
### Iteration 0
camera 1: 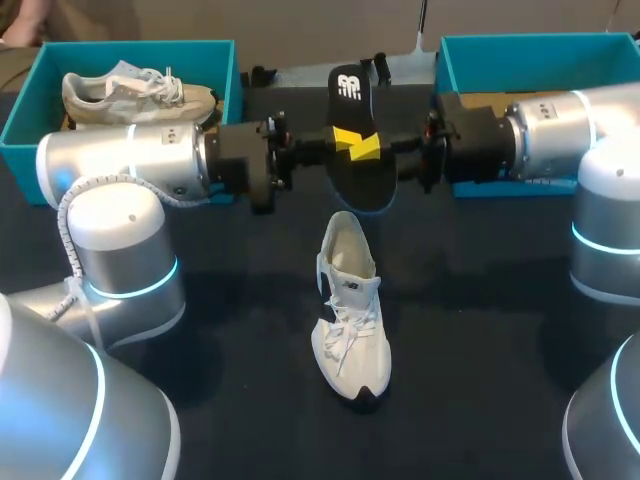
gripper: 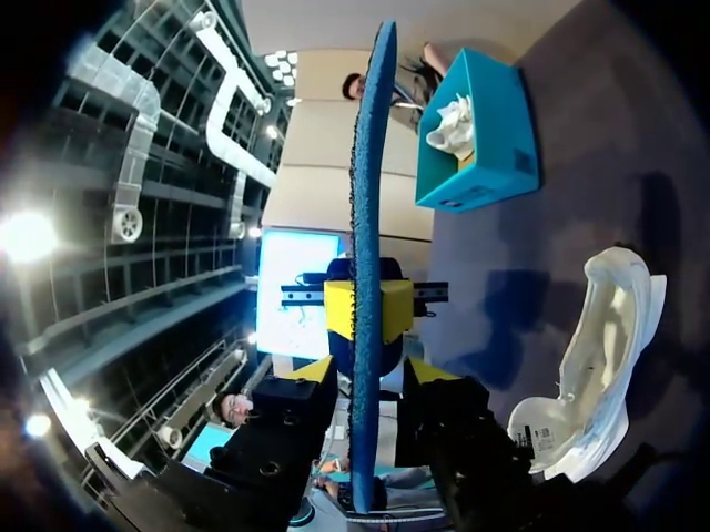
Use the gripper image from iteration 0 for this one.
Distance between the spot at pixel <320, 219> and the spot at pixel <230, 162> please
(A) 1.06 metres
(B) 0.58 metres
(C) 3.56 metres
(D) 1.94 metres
C

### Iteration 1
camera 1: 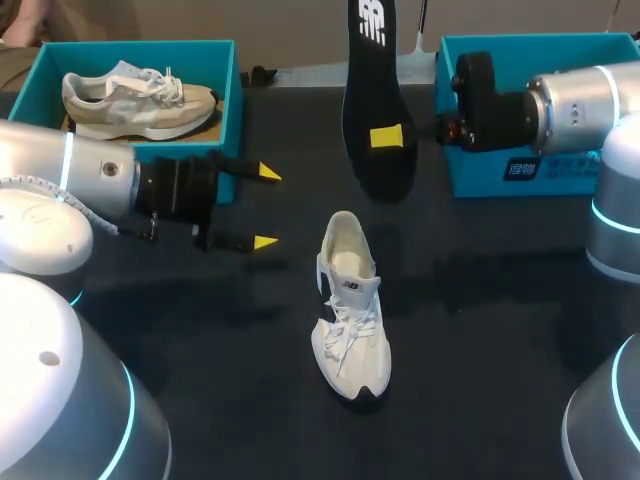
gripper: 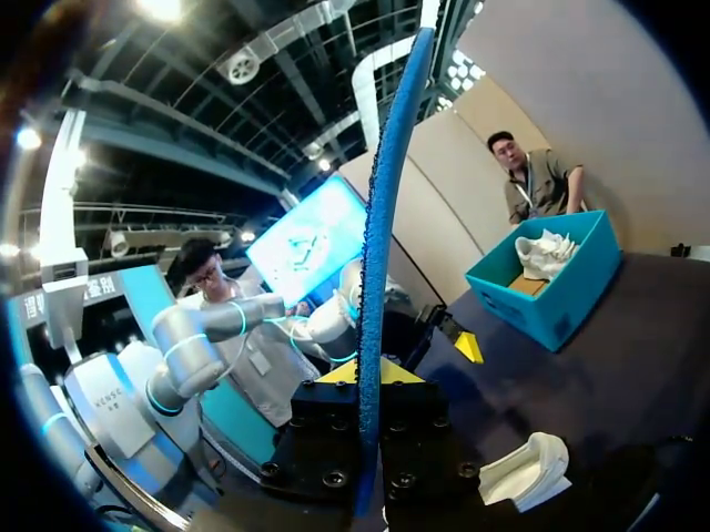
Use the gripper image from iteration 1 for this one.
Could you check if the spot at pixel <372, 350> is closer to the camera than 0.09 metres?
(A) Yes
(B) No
A
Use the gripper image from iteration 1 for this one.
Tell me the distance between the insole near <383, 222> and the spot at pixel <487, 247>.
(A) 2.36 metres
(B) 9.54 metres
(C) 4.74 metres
A
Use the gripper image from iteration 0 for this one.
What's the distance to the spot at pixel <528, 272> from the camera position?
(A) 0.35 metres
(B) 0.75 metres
A
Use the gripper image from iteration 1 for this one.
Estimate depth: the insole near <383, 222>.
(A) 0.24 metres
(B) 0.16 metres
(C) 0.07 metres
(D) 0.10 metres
C
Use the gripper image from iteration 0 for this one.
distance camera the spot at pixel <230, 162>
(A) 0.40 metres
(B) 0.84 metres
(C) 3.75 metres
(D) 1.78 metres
C
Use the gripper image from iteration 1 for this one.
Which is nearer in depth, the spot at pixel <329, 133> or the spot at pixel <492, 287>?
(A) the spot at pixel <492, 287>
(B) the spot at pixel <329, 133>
A
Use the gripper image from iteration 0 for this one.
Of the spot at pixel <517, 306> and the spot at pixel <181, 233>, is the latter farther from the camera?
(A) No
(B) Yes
B
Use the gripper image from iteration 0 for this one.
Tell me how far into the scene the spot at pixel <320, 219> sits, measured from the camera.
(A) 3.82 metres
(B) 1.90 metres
B
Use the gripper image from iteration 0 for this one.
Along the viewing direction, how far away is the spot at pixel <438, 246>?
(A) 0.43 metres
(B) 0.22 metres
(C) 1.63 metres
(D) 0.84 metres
D
